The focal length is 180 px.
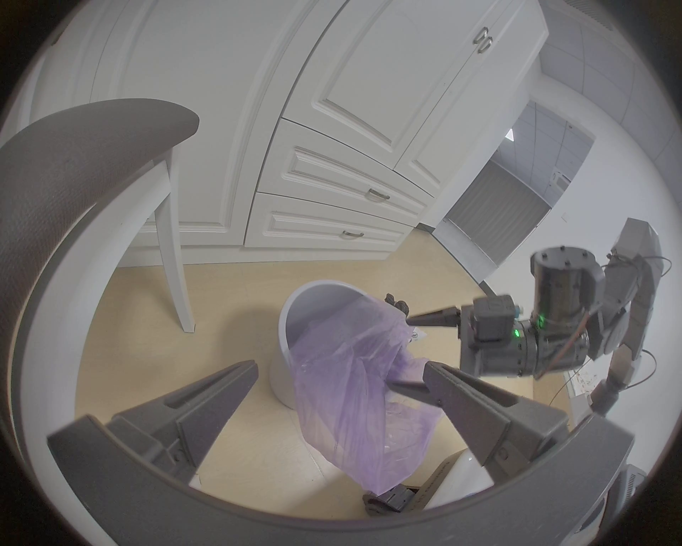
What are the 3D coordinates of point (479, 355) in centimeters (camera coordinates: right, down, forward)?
(13.9, 8.1, 14.8)

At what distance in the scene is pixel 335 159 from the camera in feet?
1.442

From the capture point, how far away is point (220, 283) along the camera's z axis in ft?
1.593

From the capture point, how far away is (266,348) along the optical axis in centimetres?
43.1

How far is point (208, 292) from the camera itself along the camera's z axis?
44.7 cm

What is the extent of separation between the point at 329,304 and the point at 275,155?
0.357 m

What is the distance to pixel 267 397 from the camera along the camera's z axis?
13.69 inches

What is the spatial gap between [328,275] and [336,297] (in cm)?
37.0

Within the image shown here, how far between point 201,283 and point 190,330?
0.153 metres

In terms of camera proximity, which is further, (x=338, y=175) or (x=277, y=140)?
(x=338, y=175)

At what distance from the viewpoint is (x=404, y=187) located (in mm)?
643

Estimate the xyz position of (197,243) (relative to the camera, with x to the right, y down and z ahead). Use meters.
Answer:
(-0.389, -0.083, 0.420)

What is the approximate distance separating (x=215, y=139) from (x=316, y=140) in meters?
0.223

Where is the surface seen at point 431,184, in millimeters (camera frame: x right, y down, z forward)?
(397, -392, 710)

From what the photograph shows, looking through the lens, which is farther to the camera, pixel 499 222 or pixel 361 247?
pixel 499 222

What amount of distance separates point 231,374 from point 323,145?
1.589ft

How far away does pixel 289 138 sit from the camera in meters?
0.344

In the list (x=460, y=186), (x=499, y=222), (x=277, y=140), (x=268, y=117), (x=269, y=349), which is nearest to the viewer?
(x=268, y=117)

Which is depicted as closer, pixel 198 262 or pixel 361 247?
pixel 198 262

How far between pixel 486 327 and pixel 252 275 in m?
0.600

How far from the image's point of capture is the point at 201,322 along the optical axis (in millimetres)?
385

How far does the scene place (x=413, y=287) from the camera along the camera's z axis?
1.020 metres

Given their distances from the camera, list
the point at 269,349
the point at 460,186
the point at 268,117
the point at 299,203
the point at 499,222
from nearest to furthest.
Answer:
the point at 268,117 → the point at 269,349 → the point at 299,203 → the point at 460,186 → the point at 499,222
